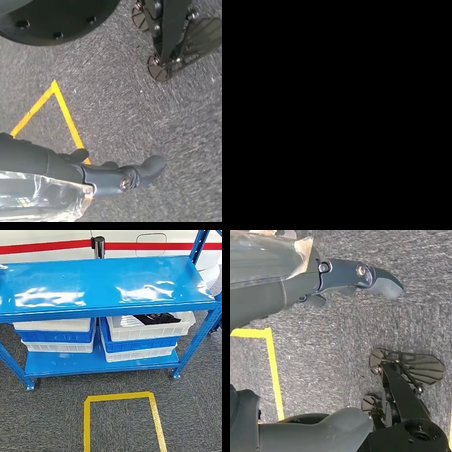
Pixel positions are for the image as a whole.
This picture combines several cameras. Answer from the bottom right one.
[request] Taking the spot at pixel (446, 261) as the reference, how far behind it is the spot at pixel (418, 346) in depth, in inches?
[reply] Roughly 2.7in
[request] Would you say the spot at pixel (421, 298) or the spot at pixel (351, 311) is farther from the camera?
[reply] The spot at pixel (351, 311)
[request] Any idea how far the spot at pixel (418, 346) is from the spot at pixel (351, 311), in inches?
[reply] Roughly 7.2in
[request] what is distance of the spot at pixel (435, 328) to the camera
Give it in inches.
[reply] Roughly 17.0in
